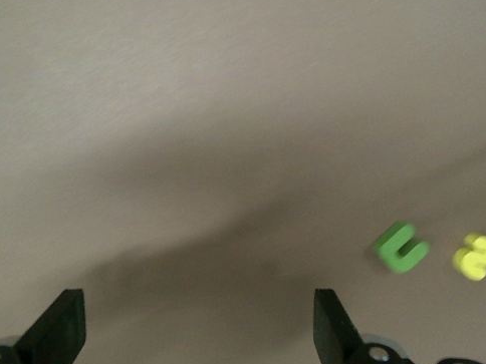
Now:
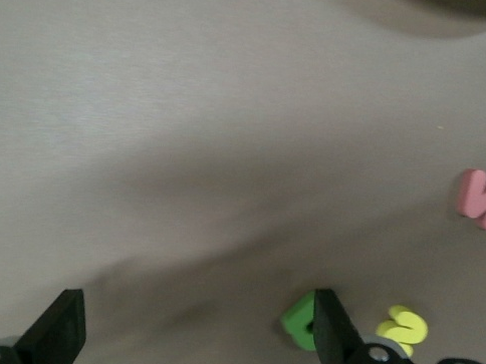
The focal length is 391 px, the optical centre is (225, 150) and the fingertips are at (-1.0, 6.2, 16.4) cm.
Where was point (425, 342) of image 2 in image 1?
out of view
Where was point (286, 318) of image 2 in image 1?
[379, 244]
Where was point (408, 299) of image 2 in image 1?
[483, 226]
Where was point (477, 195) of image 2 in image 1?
out of view
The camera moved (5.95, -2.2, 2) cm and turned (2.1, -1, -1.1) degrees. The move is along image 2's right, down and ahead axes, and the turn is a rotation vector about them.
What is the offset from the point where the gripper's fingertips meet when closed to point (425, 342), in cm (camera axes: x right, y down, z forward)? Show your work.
In image 1: out of view, so can't triangulate
Depth by eye ~ 21.2 cm
Right of the camera ~ 11.0 cm
Down from the camera ~ 10.6 cm
Offset = (right, down, depth) - fingertips = (11.0, 10.6, 21.2) - (-1.0, 6.2, 16.4) = (12.0, 4.4, 4.8) cm
Between the fingers? no
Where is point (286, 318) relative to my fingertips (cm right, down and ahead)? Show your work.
In image 1: (379, 244)
Lens distortion: small
With the camera's turn undone = (379, 244) rotated by (-2.1, 1, 1.1) degrees = (386, 263)
Parallax in x = 386 - 286 = 100 px
Pixels from centre = 386 - 225 = 161 px
Depth = (focal length * move right - pixels from centre * move ahead) / parallax = (391 * 5.95 - 161 * 2) / 100 = (2326.45 - 322) / 100 = 2004.45 / 100 = 20.0 cm
Right of the camera = (x - centre x) * depth / focal length = (286 - 225) * 20.0 / 391 = 3.1 cm
Down from the camera = (y - centre y) * depth / focal length = (318 - 150) * 20.0 / 391 = 8.6 cm
Offset = (right, down, depth) - fingertips = (3.1, 8.6, 20.0) - (-1.0, 6.2, 16.4) = (4.1, 2.4, 3.6) cm
Between the fingers? no
